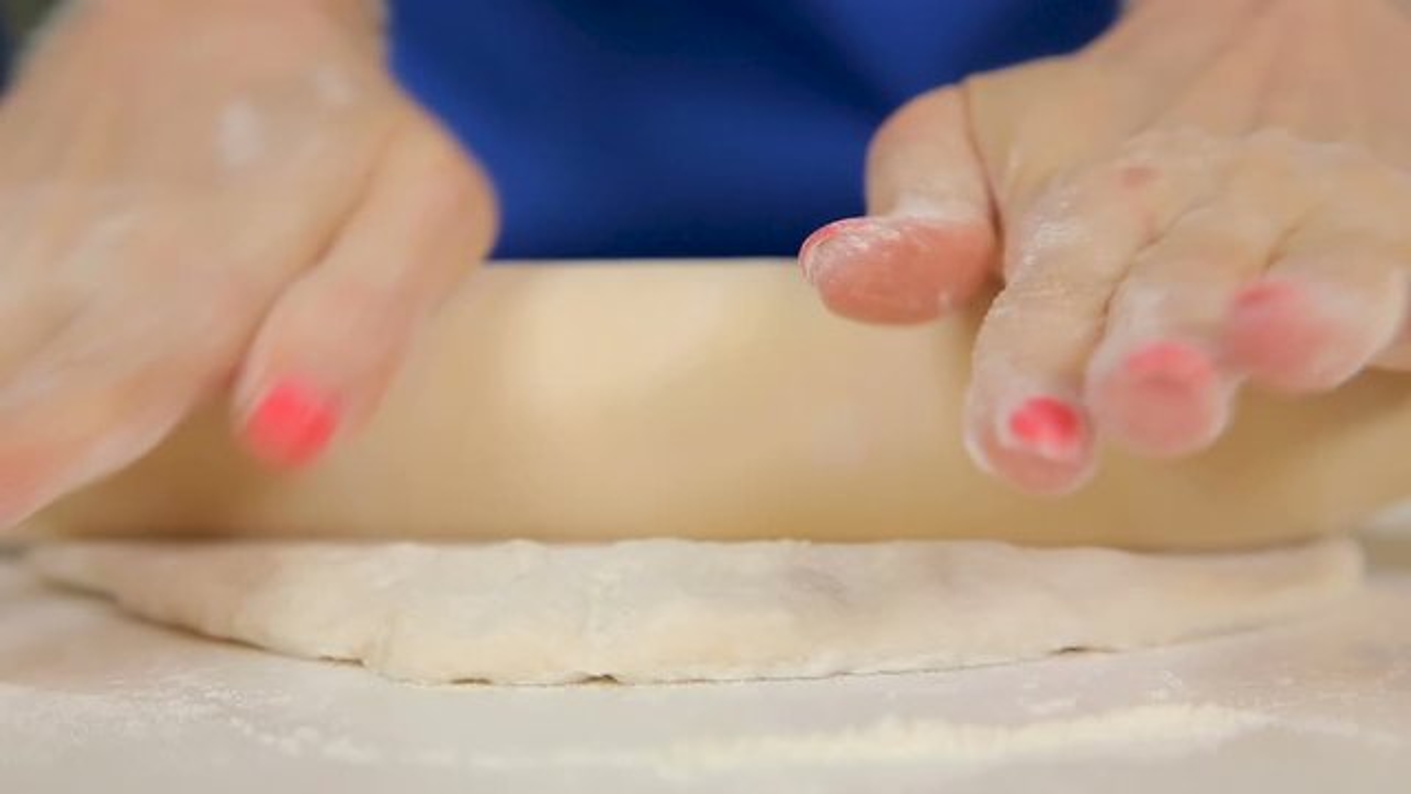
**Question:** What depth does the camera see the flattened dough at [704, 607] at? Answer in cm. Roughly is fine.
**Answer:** 43

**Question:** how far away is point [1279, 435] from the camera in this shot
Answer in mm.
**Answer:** 463

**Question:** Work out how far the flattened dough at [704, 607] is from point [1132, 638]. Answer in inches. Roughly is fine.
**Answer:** 3

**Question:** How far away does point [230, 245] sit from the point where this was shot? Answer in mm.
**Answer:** 462

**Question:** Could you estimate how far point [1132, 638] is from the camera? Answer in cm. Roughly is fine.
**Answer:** 44

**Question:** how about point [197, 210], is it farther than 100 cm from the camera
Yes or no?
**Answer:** No

